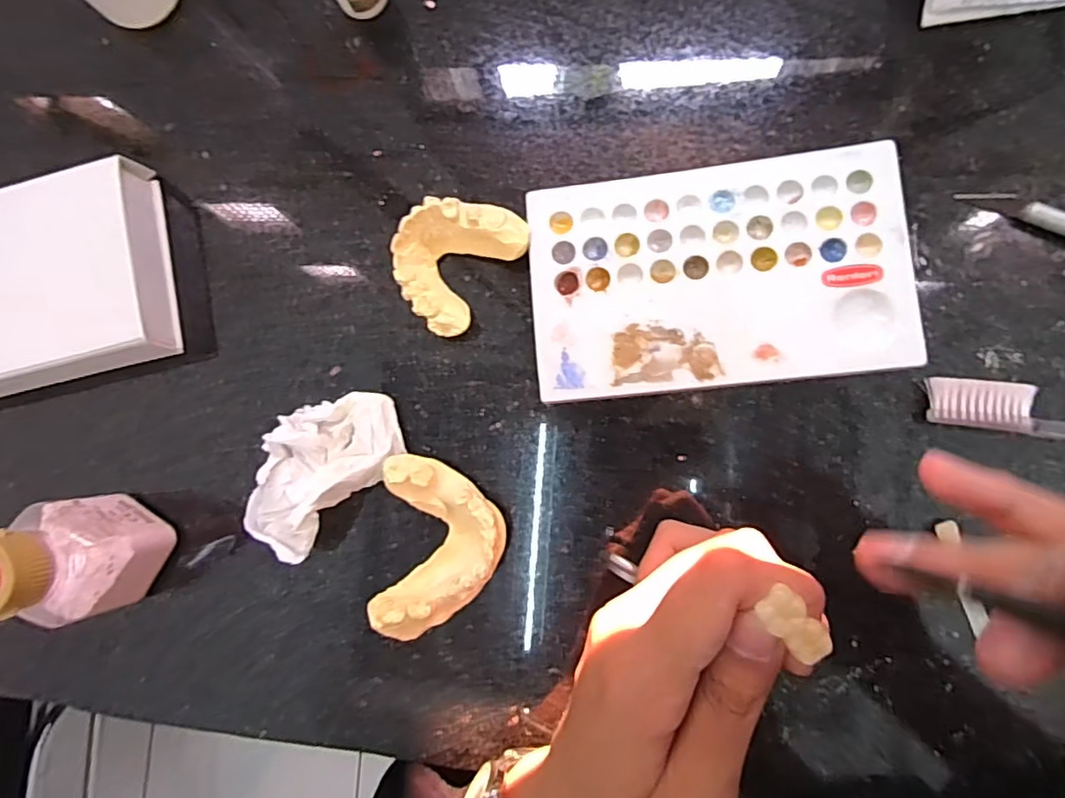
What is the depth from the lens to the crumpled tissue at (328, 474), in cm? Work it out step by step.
Edge pixels: (384, 394), (249, 534)
Physical size across the view ≈ 8.7 cm
Size in the image = √((384 - 249)² + (534 - 394)²) = 194 px
Focal length ≈ 590 px
Distance = focal length × physical size / size in the image = 590 × 8.7 / 194 = 26.5 cm
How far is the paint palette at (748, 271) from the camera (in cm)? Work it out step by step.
Edge pixels: (530, 291), (911, 249)
Physical size across the view ≈ 16.4 cm
Size in the image = √((911 - 530)² + (291 - 249)²) = 383 px
Distance = focal length × physical size / size in the image = 590 × 16.4 / 383 = 25.3 cm
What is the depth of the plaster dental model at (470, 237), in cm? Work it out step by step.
Edge pixels: (515, 213), (427, 329)
Physical size across the view ≈ 6.5 cm
Size in the image = √((515 - 427)² + (329 - 213)²) = 146 px
Distance = focal length × physical size / size in the image = 590 × 6.5 / 146 = 26.3 cm
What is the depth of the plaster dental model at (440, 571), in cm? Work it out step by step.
Edge pixels: (414, 454), (414, 640)
Physical size across the view ≈ 7.9 cm
Size in the image = 640 - 454 = 186 px
Distance = focal length × physical size / size in the image = 590 × 7.9 / 186 = 25.1 cm
